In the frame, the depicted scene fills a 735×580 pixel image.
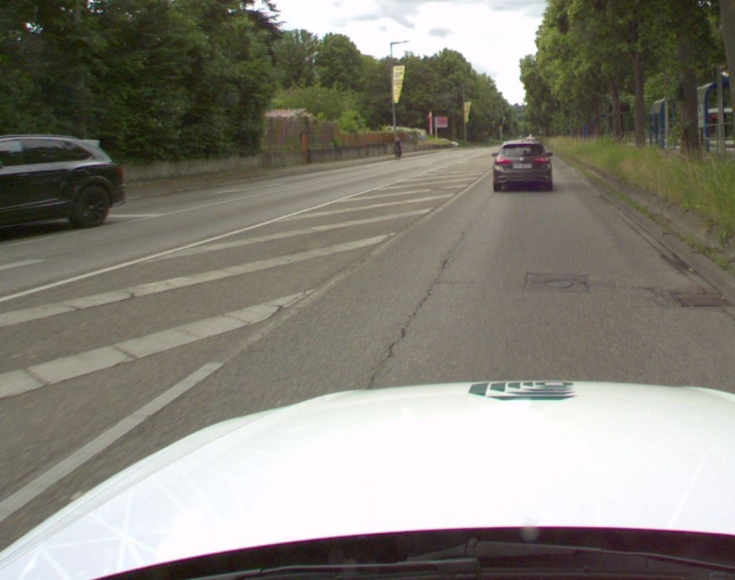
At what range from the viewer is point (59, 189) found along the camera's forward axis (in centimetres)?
1276

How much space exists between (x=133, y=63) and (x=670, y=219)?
1825 cm

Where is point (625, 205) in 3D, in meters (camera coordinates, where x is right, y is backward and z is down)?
(5.32, -12.49, -1.61)

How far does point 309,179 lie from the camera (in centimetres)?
2669

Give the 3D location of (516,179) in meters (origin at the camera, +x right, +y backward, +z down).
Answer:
(4.11, -17.26, -2.91)

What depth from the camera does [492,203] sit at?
1476 cm

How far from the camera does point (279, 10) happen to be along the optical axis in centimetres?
3502

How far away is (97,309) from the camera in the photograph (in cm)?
649

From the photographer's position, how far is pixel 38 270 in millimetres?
8700

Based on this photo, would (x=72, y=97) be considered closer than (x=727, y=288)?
No

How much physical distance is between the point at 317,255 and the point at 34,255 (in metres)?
4.03

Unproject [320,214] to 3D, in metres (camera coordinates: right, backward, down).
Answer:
(-0.89, -13.73, -1.55)

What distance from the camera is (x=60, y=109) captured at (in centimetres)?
2043

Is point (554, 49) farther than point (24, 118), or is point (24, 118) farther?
point (554, 49)

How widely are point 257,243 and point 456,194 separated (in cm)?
851

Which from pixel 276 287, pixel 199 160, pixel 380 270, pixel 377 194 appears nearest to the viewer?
pixel 276 287

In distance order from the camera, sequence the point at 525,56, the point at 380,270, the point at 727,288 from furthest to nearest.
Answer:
the point at 525,56 > the point at 380,270 > the point at 727,288

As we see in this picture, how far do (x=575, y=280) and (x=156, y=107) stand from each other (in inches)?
793

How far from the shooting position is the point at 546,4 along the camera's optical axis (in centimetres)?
1997

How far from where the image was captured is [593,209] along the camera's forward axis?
12.9 meters

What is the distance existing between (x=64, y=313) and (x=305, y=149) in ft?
115

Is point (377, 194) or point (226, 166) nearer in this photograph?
point (377, 194)

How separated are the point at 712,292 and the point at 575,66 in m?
26.6
